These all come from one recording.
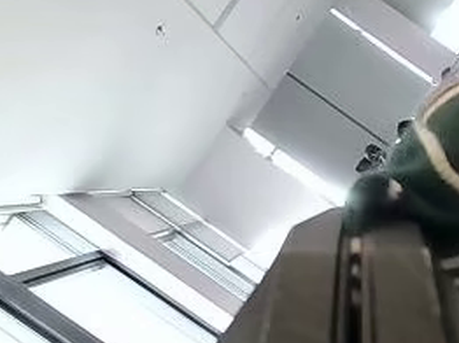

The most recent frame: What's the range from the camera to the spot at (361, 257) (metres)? about 0.069m
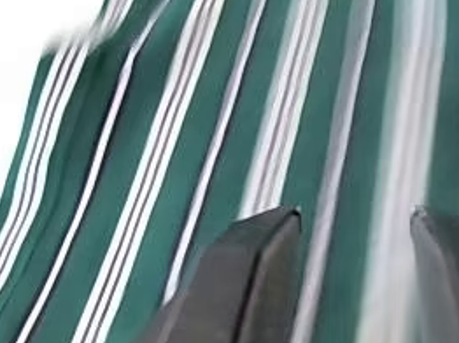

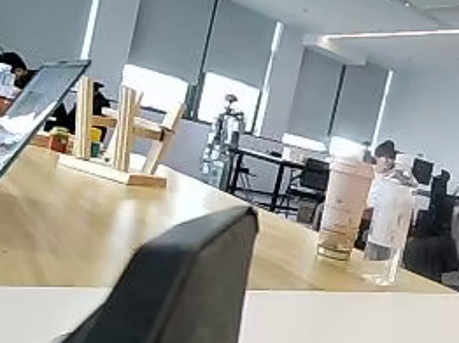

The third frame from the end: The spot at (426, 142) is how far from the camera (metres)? about 0.085m
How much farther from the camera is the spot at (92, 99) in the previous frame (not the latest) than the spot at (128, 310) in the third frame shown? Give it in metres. 0.135m
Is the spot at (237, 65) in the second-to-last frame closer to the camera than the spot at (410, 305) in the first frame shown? no
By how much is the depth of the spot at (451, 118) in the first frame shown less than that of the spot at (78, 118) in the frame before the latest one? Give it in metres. 0.116m
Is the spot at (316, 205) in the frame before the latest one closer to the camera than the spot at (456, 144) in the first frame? no
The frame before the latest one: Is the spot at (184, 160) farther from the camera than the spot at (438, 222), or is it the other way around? the spot at (184, 160)
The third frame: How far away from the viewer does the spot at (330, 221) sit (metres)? about 0.887m
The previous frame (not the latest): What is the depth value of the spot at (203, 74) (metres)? about 0.192m
